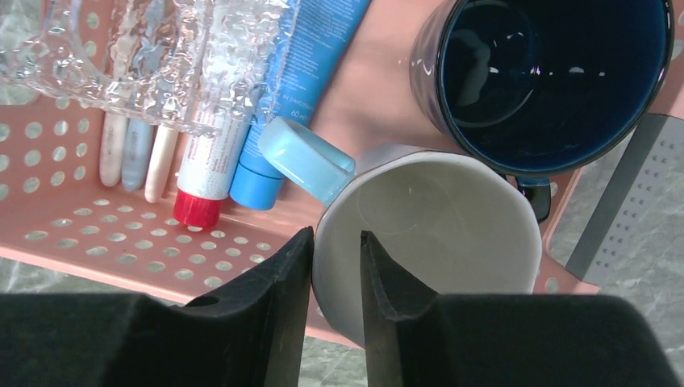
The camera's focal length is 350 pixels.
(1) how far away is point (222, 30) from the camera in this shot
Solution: The camera is 190 mm from point (222, 30).
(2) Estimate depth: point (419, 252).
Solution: Looks like 182 mm.
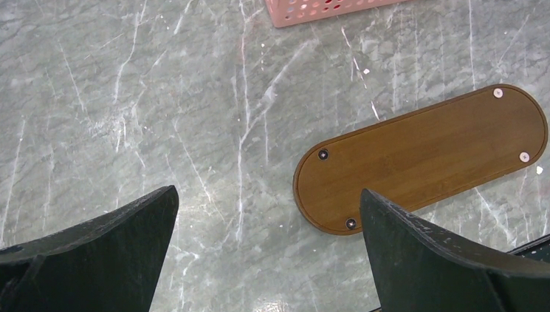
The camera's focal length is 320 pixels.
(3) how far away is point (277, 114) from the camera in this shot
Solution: The camera is 365 mm from point (277, 114).
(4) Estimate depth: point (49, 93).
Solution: Looks like 347 mm.
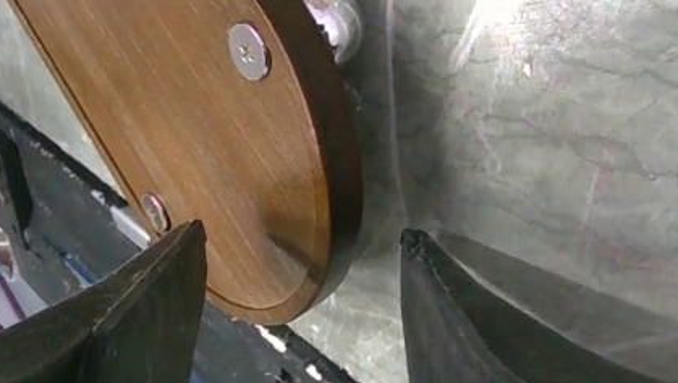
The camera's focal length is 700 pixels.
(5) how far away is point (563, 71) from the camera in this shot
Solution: The camera is 118 mm from point (563, 71).
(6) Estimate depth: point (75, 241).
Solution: Looks like 350 mm.
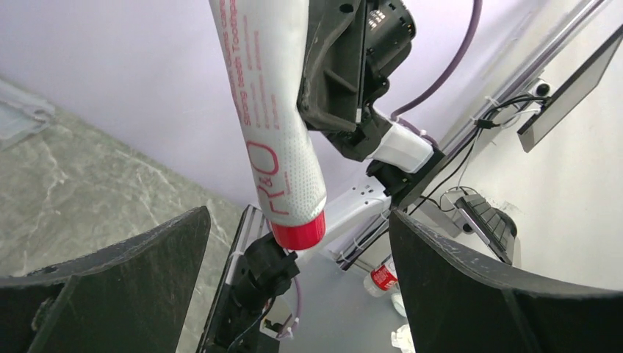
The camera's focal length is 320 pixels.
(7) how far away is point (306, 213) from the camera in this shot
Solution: The camera is 135 mm from point (306, 213).
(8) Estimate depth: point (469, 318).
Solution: Looks like 73 mm.
